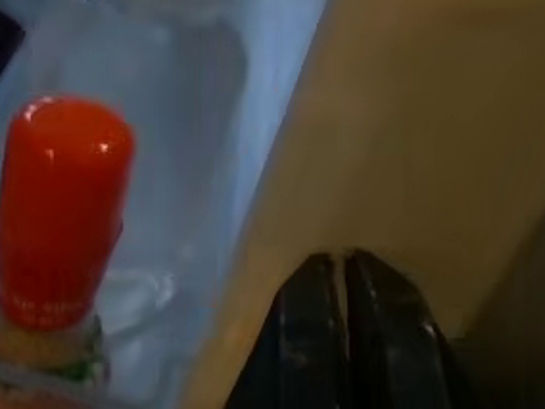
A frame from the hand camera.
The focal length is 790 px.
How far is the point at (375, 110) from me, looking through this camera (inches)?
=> The camera is 3.8 inches from the point at (375, 110).
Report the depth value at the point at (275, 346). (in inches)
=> Looks like 3.3 inches.
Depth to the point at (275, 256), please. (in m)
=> 0.109 meters.
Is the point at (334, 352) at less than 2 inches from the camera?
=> no
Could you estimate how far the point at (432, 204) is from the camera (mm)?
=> About 101 millimeters.
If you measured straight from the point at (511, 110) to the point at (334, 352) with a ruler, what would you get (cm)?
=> Just about 3.7 centimeters.
